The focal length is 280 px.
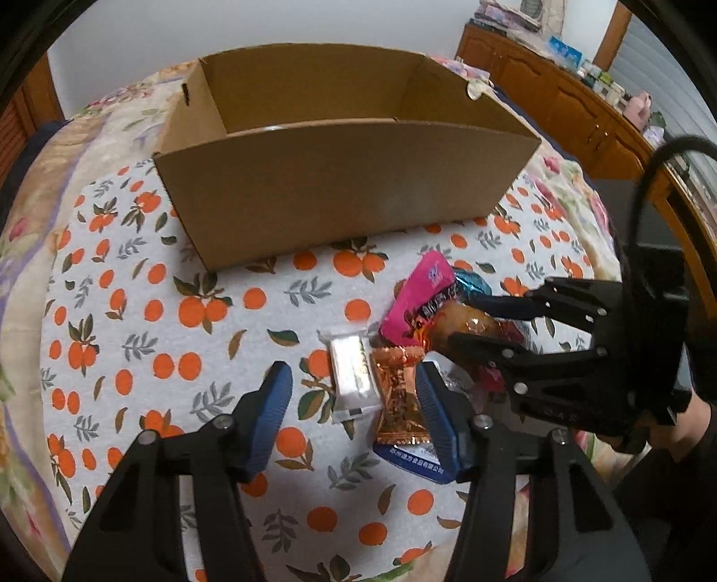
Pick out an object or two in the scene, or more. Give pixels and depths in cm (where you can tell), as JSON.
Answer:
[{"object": "cardboard box", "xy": [341, 188], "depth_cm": 17.5}, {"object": "orange foil packet", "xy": [399, 399], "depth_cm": 16.5}, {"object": "orange-fruit print cloth", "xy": [202, 314], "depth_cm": 19.1}, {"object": "blue-white printed pkg", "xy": [412, 461], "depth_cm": 15.6}, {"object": "white-clear packet", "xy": [352, 376]}]

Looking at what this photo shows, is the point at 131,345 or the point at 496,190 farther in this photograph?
the point at 496,190

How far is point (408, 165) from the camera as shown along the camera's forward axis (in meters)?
0.174

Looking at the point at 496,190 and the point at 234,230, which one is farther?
the point at 496,190

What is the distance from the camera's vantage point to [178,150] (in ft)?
0.334

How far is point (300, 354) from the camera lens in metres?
0.192

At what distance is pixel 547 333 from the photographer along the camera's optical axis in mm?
236

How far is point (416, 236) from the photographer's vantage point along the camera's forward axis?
25.9 centimetres

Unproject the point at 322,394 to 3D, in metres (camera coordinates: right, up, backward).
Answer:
(-0.023, -0.067, -0.181)

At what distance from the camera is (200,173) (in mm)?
121

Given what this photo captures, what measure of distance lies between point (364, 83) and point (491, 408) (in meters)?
0.414

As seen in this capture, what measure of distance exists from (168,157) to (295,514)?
8.88 inches

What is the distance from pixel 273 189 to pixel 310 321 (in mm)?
99

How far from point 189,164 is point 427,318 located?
0.603ft

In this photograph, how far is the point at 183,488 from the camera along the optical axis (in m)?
0.129

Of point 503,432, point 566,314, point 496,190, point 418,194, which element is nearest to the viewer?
point 503,432

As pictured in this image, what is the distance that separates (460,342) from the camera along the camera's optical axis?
6.80 inches

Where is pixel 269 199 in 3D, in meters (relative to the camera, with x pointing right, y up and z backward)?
(-0.055, 0.062, -0.161)
